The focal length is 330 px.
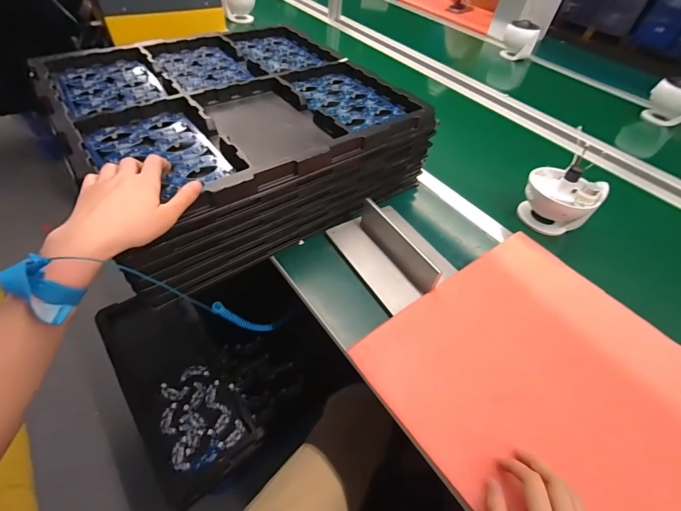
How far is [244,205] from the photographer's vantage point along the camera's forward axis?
0.430m

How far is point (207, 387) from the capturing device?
750mm

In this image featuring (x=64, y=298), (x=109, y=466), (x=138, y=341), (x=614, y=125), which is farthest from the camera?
(x=614, y=125)

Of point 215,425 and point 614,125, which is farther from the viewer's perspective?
point 614,125

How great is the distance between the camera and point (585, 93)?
128.4 centimetres

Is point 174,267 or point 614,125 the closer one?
point 174,267

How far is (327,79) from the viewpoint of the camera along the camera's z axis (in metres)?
0.655

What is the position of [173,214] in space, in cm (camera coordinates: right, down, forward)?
(-17.9, -4.4, 35.1)

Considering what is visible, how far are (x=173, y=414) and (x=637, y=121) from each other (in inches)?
61.83

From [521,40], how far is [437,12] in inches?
24.57

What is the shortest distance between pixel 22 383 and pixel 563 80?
186.1 centimetres

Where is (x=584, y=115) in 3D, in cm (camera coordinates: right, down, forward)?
(94.7, -54.4, 127.2)

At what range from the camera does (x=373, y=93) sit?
2.059ft

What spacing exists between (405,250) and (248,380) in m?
0.504

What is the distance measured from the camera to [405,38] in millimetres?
1988

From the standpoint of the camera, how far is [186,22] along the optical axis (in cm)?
98.2

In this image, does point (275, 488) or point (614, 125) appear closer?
point (275, 488)

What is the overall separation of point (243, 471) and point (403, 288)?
2.506ft

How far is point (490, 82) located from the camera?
1367 mm

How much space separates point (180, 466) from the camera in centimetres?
65.2

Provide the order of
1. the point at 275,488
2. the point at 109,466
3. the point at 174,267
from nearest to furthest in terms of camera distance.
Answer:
the point at 174,267 < the point at 275,488 < the point at 109,466

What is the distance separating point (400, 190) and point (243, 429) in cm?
59.8

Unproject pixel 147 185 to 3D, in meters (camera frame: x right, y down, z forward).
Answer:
(-0.208, -0.075, 0.353)
